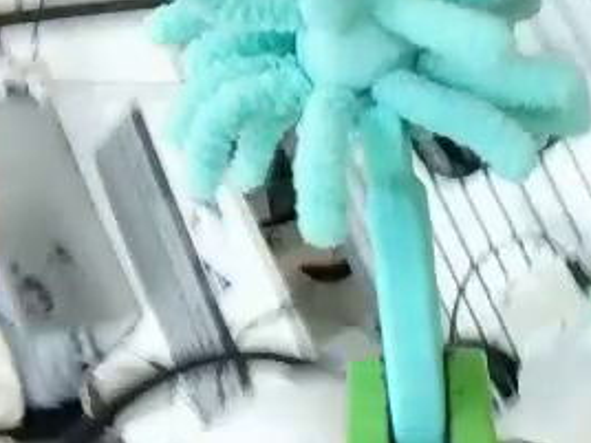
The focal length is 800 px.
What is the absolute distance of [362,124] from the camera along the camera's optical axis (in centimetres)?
11.5

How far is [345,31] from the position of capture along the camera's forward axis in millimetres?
109

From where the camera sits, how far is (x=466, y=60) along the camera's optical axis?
0.106 meters

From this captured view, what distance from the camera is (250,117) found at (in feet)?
0.406

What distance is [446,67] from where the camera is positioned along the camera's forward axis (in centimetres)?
10.9

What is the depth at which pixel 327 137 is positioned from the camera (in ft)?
0.372

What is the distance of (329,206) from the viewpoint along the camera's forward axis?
11.7cm

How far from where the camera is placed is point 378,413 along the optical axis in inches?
4.87

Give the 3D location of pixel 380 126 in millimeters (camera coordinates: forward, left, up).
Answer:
(115, -12, 14)

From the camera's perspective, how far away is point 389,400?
12.3cm
